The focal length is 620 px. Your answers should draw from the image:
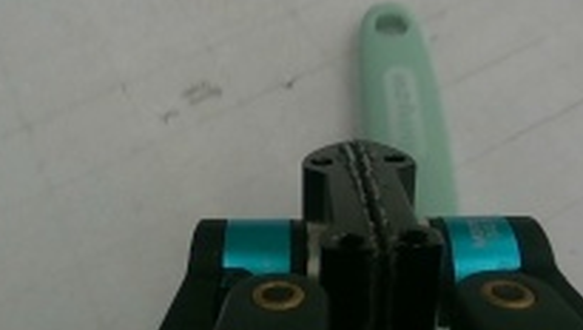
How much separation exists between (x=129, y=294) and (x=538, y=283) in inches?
3.15

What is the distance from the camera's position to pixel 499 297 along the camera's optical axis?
0.068 m

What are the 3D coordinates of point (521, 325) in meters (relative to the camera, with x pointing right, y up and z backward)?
(0.023, -0.016, -0.062)

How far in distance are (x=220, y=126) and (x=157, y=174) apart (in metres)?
0.018

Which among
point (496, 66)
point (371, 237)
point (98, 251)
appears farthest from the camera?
point (496, 66)

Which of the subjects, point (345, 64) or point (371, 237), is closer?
point (371, 237)

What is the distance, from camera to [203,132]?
0.460 ft

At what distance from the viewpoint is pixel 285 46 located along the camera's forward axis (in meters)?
0.153

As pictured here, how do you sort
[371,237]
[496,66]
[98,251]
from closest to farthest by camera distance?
[371,237] → [98,251] → [496,66]

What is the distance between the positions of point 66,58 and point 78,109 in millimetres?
17

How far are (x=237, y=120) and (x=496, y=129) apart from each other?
0.191 feet

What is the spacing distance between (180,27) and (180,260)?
0.064 metres

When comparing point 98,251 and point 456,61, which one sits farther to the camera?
point 456,61

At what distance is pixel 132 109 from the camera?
144 millimetres

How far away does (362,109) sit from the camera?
0.142 m

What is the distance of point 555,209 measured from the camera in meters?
0.127

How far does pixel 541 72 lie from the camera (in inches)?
5.75

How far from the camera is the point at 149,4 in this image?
16.2cm

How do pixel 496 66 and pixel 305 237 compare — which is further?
pixel 496 66

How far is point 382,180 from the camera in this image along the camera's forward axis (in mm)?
89

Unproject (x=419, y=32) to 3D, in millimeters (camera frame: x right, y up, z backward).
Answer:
(31, 32, -151)

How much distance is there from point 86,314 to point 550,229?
0.093m

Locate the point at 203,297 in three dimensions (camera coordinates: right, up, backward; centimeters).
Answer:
(-1.1, -1.6, -7.7)
